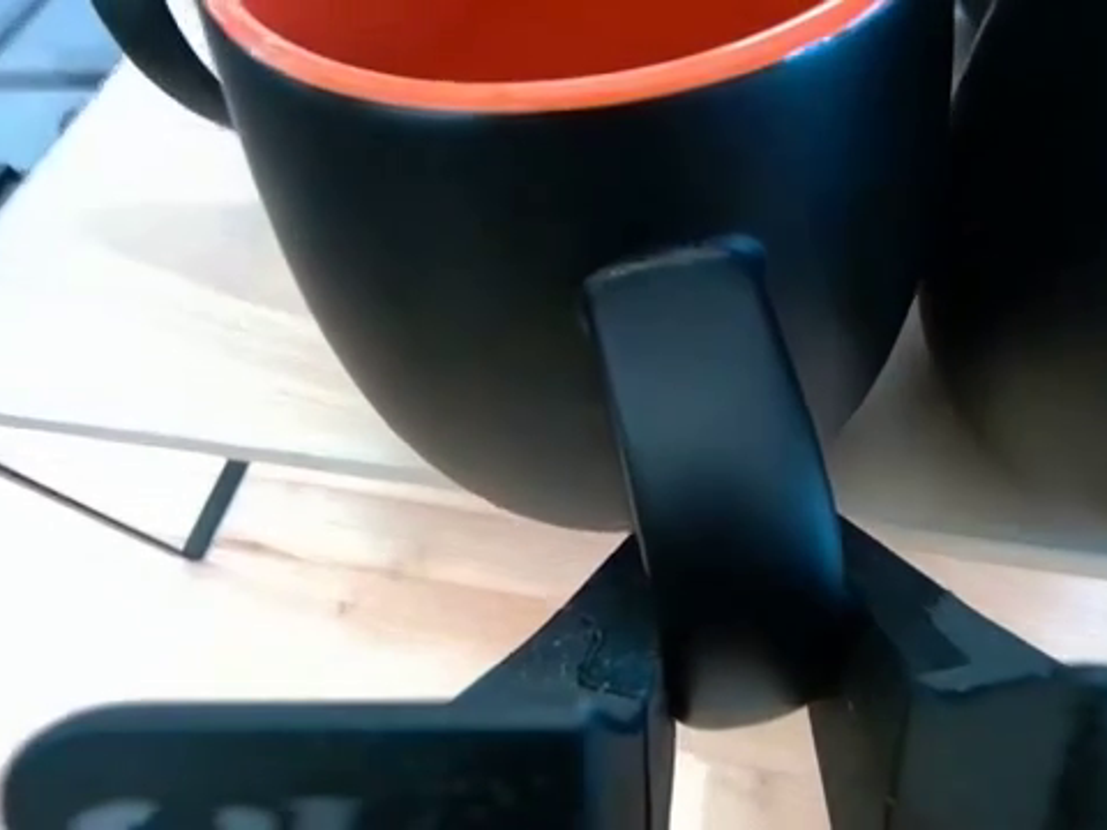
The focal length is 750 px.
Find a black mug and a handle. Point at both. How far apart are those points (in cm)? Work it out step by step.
Black mug: at (598, 192), depth ≈ 7.6 cm
Handle: at (711, 418), depth ≈ 7.3 cm
Gap in the image plane ≈ 2.6 cm
Depth gap = 7.6 - 7.3 = 0.3 cm
Straight-line distance = √(gap in the image plane² + depth gap²) = √(2.6² + 0.3²) = 2.6 cm
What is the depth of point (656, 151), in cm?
7.4
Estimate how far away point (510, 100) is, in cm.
7.1
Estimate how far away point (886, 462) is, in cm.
15.8
